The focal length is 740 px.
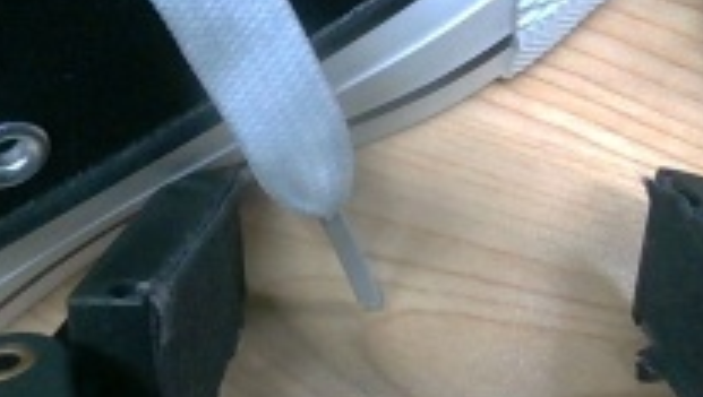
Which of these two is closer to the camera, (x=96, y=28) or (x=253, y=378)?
(x=96, y=28)

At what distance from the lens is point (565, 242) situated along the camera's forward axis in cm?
11.4

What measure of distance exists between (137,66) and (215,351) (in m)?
0.031

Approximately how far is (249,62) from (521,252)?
0.057 metres

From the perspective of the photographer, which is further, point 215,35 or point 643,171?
point 643,171

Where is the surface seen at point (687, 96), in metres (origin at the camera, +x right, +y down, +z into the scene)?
(0.059, -0.018, 0.128)

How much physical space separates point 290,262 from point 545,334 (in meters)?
0.039

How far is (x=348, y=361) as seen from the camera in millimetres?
105

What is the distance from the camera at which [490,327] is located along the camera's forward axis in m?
0.108

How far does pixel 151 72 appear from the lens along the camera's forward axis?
7.8cm

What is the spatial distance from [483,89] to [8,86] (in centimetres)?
8.2

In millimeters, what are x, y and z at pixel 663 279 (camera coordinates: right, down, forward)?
(37, 10, 86)

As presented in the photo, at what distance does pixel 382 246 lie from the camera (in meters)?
0.114

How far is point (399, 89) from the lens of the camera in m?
0.110

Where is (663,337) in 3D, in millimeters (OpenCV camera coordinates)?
(38, 17, 88)

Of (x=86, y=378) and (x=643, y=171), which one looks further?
(x=643, y=171)

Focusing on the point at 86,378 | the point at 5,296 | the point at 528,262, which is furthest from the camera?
the point at 528,262

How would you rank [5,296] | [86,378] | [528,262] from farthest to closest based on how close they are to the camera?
[528,262] → [5,296] → [86,378]

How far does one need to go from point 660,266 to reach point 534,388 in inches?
1.07

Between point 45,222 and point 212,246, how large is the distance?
2.0cm

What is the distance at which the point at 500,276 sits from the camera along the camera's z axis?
0.112 metres

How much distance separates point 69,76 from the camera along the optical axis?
7.2 centimetres

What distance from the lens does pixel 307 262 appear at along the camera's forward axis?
11.3 centimetres
